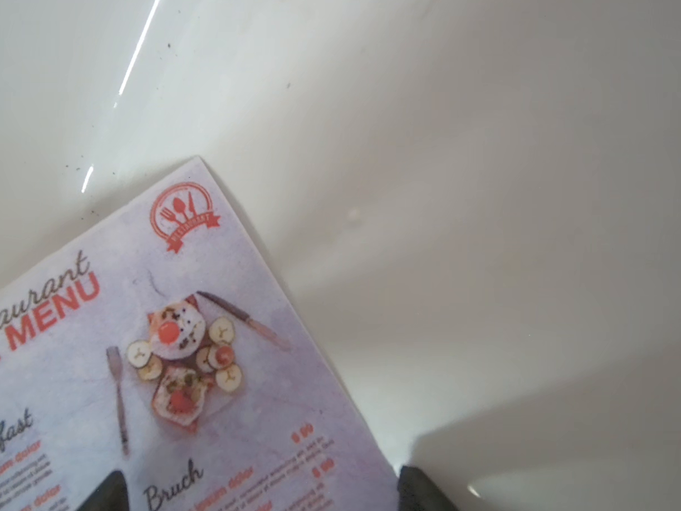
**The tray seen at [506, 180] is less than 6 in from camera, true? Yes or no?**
Yes.

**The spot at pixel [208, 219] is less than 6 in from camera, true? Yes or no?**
Yes.

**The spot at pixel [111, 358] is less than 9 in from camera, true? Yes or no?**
Yes.

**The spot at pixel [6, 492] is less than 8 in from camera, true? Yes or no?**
Yes.

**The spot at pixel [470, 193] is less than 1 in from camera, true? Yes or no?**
No.

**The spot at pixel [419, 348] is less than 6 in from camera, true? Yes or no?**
Yes.

